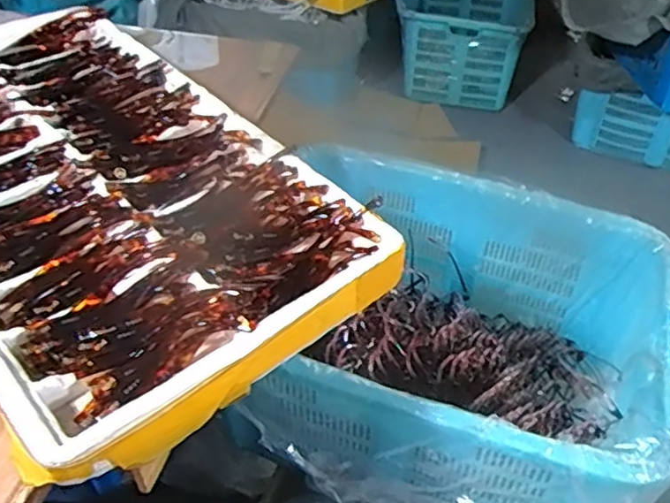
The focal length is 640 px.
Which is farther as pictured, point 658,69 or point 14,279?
point 658,69

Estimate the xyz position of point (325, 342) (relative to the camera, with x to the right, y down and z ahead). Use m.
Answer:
(-0.011, 0.130, 0.936)

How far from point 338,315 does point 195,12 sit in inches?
76.67

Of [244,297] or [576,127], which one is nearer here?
[244,297]

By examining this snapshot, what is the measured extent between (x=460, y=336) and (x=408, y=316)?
0.265ft

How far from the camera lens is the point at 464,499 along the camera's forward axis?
0.836 m

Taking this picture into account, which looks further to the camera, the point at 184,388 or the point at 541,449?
the point at 541,449

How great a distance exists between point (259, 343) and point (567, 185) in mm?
1944

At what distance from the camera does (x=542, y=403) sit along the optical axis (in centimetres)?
91.9

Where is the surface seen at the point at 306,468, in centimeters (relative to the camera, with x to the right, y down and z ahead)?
(-3.5, 29.0, 88.6)

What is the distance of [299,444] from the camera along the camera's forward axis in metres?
0.922

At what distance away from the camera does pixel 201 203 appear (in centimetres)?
71.1

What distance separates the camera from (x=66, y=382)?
1.792ft

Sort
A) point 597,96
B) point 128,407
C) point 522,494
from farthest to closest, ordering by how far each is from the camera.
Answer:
point 597,96 → point 522,494 → point 128,407

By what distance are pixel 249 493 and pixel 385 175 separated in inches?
26.41

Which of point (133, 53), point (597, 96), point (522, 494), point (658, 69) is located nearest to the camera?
point (522, 494)

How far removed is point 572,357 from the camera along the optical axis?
1120 millimetres

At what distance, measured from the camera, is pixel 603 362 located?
3.556 feet

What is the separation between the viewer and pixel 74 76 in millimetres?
890

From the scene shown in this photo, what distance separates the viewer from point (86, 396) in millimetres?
554

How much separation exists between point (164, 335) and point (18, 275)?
16.6 centimetres

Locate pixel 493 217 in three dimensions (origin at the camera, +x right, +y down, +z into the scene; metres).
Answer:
(0.280, -0.059, 1.114)

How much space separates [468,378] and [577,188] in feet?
5.033
